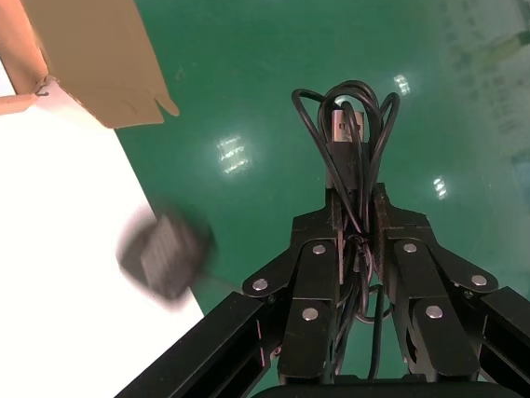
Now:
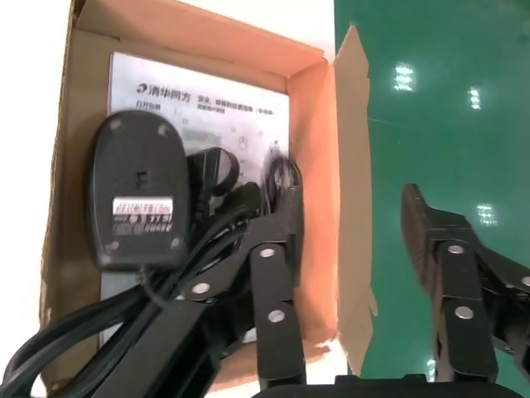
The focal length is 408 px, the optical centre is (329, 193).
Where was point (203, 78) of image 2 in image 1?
out of view
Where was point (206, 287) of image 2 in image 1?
on the gripper
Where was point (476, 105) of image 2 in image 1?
out of view
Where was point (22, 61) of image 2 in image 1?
out of view
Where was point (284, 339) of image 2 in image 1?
on the gripper
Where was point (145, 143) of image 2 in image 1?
out of view
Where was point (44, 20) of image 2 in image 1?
out of view
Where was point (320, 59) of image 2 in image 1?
out of view
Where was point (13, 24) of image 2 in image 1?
out of view
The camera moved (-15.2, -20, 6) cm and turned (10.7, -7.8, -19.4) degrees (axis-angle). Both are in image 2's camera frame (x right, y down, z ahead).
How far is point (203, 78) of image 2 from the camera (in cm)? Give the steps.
Same point in image 1: out of view, so can't triangulate
Depth by eye ≈ 29.9 cm
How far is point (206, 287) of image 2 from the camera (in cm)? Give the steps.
Same point in image 1: it moves with the camera, so can't triangulate
Depth by eye ≈ 11.1 cm
